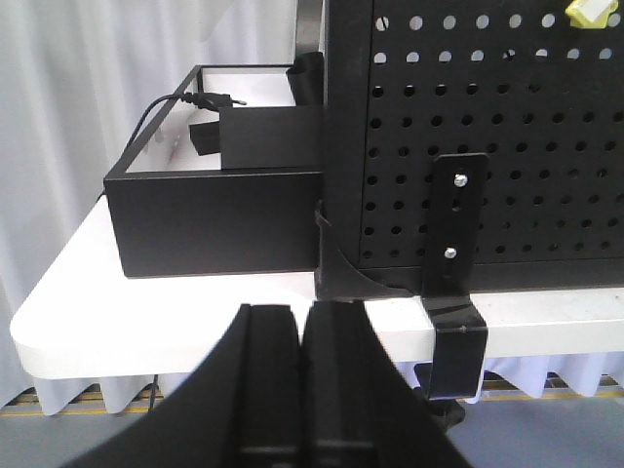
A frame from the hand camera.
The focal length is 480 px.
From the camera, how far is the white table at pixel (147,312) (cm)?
29.1 cm.
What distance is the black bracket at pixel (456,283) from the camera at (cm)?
28.9 cm.
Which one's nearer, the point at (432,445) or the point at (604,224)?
The point at (432,445).
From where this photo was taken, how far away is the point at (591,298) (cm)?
29.6 cm.
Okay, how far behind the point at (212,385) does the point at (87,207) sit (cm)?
95.9 cm.
